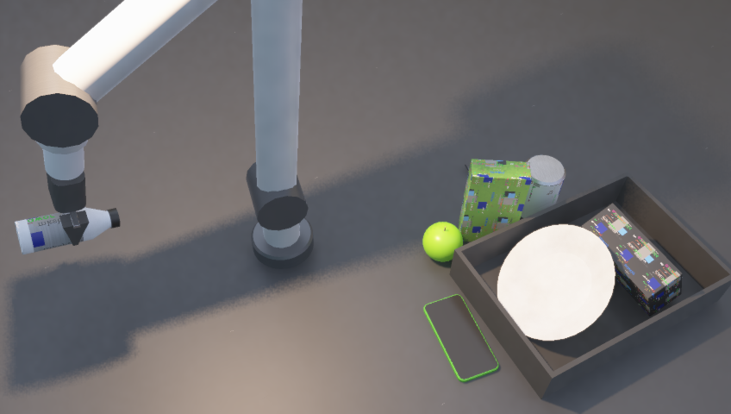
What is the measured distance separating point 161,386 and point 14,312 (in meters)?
0.30

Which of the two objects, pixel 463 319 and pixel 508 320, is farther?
pixel 463 319

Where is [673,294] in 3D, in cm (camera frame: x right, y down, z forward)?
(50.4, 14.3, 111.0)

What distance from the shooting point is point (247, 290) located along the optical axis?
1.16 meters

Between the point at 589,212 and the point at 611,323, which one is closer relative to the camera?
the point at 611,323

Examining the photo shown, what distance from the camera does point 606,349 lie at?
1.02m

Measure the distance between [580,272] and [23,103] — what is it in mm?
841

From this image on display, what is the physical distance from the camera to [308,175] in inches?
52.41

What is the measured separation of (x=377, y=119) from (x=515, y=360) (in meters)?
0.60

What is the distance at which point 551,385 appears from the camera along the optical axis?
101.6cm

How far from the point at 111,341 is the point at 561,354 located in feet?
2.38

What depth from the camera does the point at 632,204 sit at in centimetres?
125.9

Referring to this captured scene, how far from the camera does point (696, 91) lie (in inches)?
59.31

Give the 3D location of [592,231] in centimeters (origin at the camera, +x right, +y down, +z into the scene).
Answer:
(37.8, 4.1, 113.0)

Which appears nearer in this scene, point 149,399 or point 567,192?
point 149,399

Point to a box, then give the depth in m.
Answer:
(636, 260), 1.083 m

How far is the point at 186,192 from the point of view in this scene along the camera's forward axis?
129.9 centimetres

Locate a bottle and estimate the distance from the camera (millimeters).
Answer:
[54, 234], 994 millimeters

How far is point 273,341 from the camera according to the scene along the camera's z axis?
110.1cm
